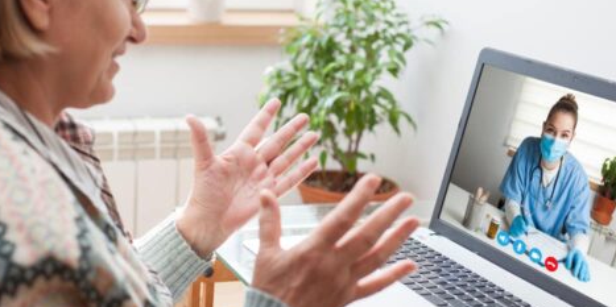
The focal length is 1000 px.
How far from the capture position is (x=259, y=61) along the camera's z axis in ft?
8.79

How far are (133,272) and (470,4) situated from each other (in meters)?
1.39

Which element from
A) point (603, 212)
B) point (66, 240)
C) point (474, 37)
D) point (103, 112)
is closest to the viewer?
point (66, 240)

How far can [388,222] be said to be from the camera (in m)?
0.99

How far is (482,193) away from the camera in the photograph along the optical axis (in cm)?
147

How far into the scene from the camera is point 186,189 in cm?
260

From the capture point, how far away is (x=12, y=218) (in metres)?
0.82

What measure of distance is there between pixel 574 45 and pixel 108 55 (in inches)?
43.5

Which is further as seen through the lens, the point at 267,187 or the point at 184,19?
the point at 184,19

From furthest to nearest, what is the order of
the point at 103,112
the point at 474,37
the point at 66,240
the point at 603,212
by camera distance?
1. the point at 103,112
2. the point at 474,37
3. the point at 603,212
4. the point at 66,240

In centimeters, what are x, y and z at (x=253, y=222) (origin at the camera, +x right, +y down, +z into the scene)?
(-9, 11, 160)

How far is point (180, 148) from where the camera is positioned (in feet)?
8.41

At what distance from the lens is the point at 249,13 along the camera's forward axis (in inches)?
108

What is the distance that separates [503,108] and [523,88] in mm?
49

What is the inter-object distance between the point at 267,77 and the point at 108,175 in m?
0.51

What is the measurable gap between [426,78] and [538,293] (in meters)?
1.06

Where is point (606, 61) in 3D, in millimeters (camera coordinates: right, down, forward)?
(535, -166, 1781)

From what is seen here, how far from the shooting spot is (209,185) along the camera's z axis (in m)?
1.28

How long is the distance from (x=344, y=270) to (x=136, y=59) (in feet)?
5.43

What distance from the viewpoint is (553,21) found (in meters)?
1.90

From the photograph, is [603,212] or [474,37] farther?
[474,37]

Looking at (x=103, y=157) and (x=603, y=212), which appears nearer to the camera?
(x=603, y=212)

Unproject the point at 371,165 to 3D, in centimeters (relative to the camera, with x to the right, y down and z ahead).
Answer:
(17, 3, 269)
